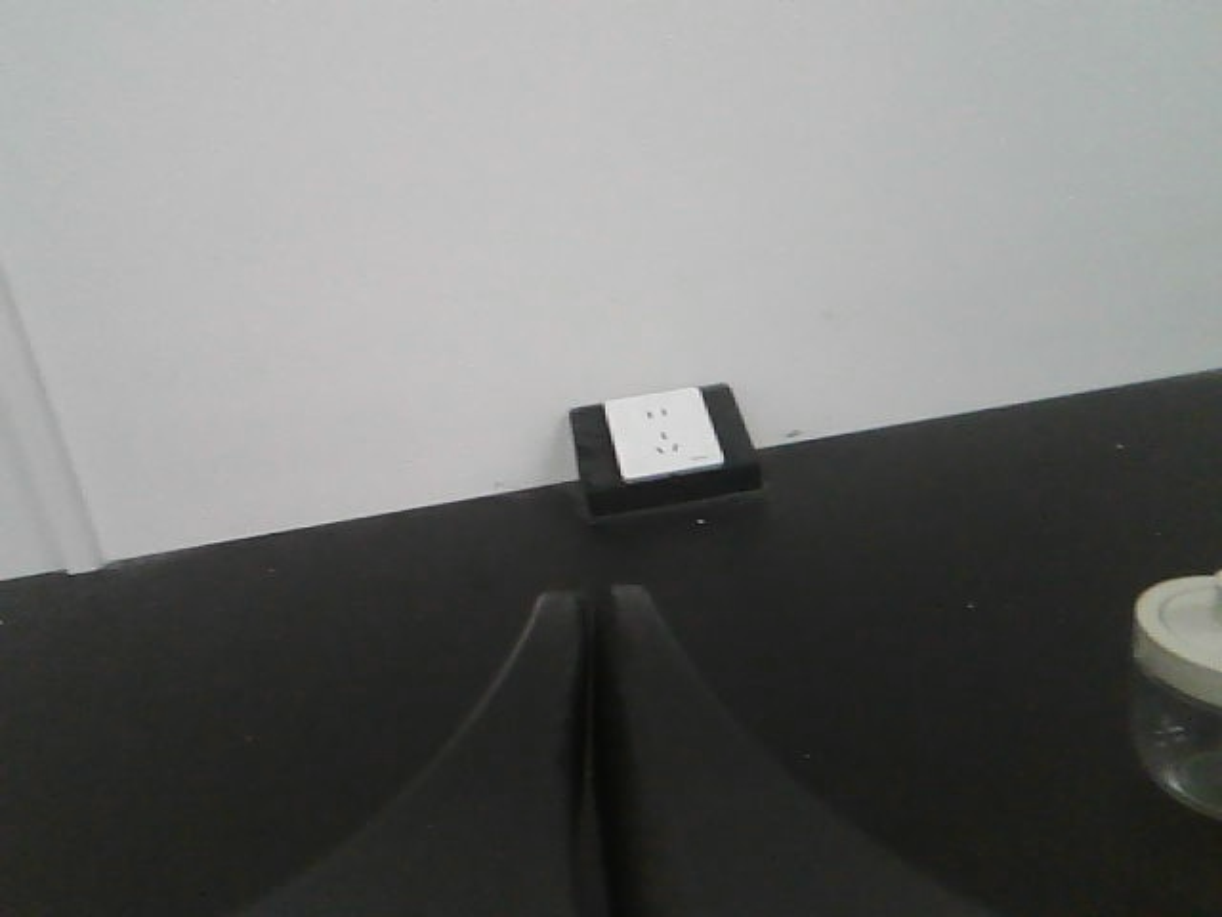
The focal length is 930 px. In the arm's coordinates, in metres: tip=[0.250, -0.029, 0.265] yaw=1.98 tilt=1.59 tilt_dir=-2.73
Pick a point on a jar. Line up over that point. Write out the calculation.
Jar: at (1177, 629)
Where the gripper would land: below the image
Offset right in the image: about 0.221 m
Offset up in the image: about 0.227 m
Image right, in the arm's axes = (cos(yaw), sin(yaw)) = (cos(1.98), sin(1.98)) = (-0.398, 0.917)
Image up, in the arm's axes = (-sin(yaw), cos(yaw)) = (-0.917, -0.398)
Move = offset right * image right + offset up * image up = 0.221 * (-0.398, 0.917) + 0.227 * (-0.917, -0.398) = (-0.296, 0.112) m
New position = tip + move = (0.250, -0.029) + (-0.296, 0.112) = (-0.046, 0.083) m
Distance to move = sqrt((-0.296)^2 + 0.112^2) = 0.316 m
Lined up before moving (within 0.02 m)? 0.316 >= 0.02, so no
